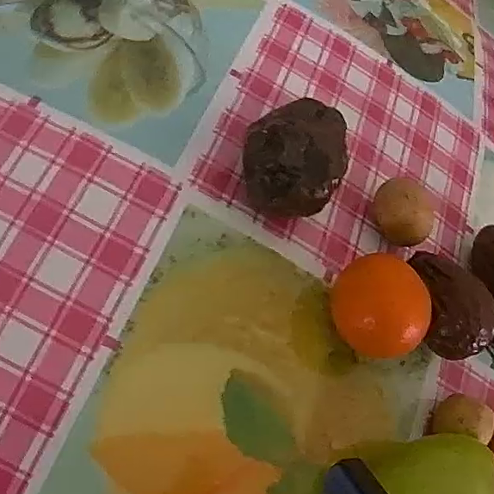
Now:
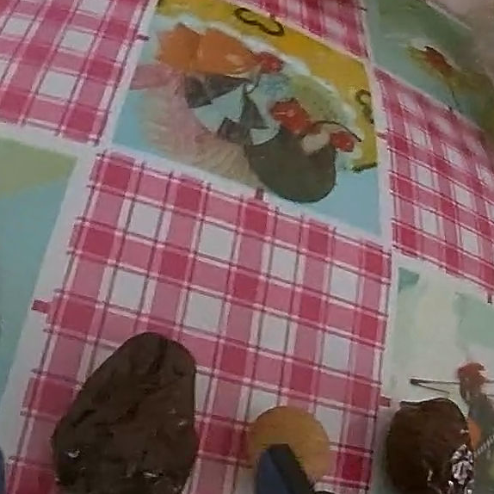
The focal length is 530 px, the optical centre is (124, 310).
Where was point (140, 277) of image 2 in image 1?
[305, 81]
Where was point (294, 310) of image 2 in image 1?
[409, 140]
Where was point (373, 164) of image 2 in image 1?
[471, 78]
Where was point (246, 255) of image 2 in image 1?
[378, 94]
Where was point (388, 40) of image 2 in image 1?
[492, 14]
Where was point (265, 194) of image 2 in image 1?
[393, 65]
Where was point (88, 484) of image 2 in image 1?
[276, 151]
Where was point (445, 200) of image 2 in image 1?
out of view
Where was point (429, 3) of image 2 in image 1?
out of view
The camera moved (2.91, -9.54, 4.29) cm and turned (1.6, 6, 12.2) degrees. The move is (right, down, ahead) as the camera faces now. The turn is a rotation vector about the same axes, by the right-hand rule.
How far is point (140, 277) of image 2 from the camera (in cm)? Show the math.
Same point in image 1: (305, 81)
Lens distortion: too large to triangulate
Depth by eye ≈ 17.0 cm
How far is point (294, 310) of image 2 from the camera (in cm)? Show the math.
Same point in image 1: (409, 140)
Lens distortion: too large to triangulate
Depth by eye ≈ 17.9 cm
